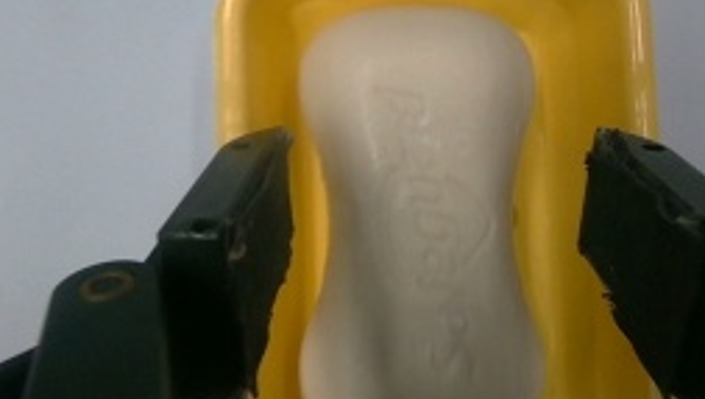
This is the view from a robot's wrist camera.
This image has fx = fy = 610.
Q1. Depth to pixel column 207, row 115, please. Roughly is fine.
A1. Approximately 162 millimeters.

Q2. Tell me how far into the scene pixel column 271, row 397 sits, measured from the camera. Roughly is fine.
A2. 134 millimeters, roughly.

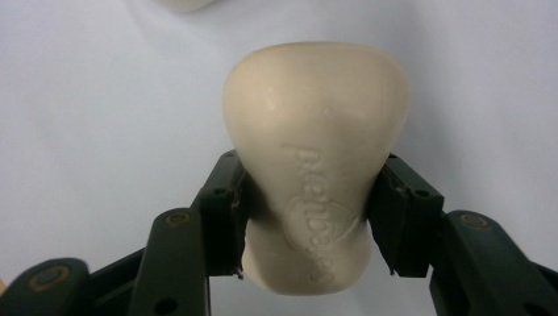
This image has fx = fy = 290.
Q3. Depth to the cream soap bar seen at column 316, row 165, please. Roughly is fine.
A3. Approximately 67 millimeters.

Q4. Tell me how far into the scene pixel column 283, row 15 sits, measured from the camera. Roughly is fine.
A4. 151 millimeters, roughly.

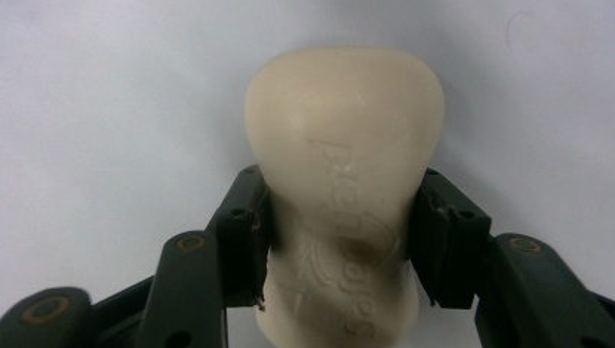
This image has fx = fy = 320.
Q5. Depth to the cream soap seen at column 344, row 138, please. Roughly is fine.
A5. Approximately 65 millimeters.

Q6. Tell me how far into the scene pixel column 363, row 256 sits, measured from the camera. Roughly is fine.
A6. 74 millimeters, roughly.

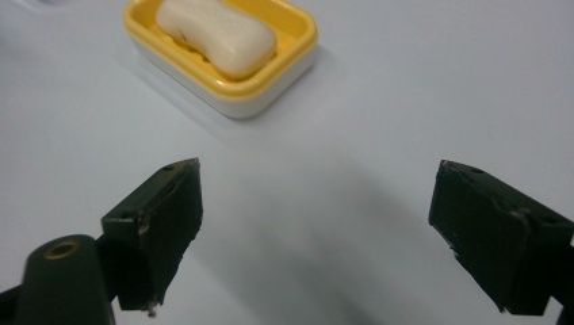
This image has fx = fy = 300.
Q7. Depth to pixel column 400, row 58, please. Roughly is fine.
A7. Approximately 246 millimeters.

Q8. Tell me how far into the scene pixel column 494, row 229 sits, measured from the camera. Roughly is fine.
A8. 69 millimeters, roughly.

